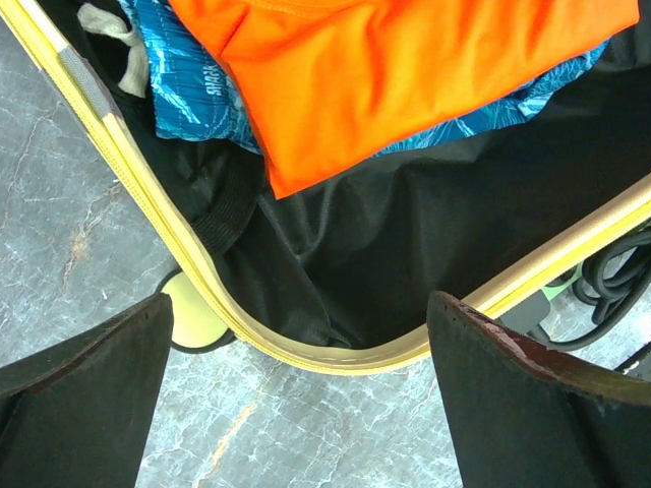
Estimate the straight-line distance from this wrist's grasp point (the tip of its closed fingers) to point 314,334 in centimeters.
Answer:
8.4

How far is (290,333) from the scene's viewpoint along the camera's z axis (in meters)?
0.225

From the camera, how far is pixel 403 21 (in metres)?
0.239

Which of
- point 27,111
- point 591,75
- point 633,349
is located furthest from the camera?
point 633,349

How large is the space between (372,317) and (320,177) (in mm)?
85

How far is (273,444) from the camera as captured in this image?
1.078 ft

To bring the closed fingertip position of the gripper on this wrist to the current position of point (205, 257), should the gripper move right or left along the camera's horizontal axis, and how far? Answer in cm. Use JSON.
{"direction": "left", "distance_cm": 4.5}

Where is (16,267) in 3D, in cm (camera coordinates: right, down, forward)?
(-20.8, 1.6, 28.3)

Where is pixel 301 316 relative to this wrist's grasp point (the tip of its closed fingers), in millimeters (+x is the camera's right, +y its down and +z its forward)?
(-3, 19, 82)

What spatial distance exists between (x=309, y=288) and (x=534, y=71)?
177mm

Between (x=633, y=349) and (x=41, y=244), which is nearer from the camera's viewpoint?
(x=41, y=244)

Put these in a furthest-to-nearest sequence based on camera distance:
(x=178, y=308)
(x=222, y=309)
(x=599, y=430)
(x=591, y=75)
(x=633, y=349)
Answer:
(x=633, y=349) > (x=591, y=75) > (x=178, y=308) > (x=222, y=309) > (x=599, y=430)

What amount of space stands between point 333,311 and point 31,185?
0.215 meters

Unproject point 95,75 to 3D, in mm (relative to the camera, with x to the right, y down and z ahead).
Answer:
(-99, -72, 183)

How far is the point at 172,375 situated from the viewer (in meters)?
0.310

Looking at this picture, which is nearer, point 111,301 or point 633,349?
point 111,301

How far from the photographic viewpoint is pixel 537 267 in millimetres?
225

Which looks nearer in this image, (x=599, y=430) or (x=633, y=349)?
(x=599, y=430)

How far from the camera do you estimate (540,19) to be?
24.7cm

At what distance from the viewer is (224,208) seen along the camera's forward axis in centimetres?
25.6

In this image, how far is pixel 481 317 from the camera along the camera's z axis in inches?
4.62

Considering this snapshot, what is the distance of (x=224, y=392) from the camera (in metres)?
0.318

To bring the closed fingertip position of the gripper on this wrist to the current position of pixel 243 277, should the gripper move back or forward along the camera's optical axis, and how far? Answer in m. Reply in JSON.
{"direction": "forward", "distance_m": 0.088}

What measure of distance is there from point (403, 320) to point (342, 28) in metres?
0.159

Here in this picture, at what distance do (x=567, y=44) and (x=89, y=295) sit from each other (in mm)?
336

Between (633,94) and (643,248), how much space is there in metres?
0.109

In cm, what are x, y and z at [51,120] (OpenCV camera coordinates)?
(-18.1, -8.1, 27.9)
